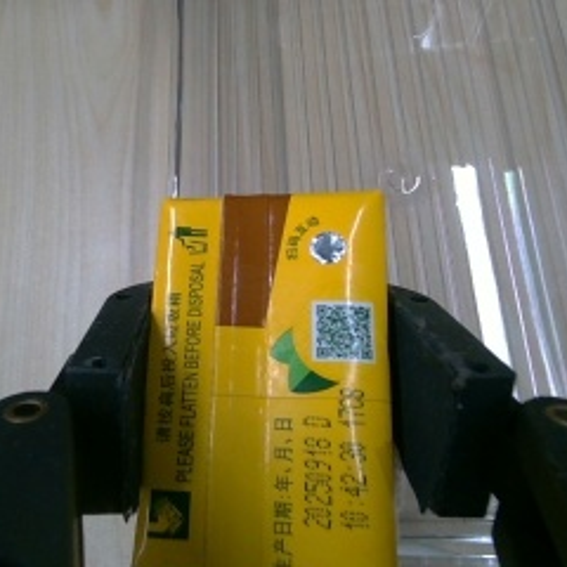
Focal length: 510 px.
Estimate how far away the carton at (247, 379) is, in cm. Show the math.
True size ≈ 3.3 cm
Edge pixels: (147, 379), (388, 379)
Size in the image = 388 − 147 = 241 px
Distance from the camera = focal length × true size / size in the image = 510 × 3.3 / 241 = 7.0 cm
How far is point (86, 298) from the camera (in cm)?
21.3
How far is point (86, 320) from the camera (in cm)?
21.0
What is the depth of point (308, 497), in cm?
6.5
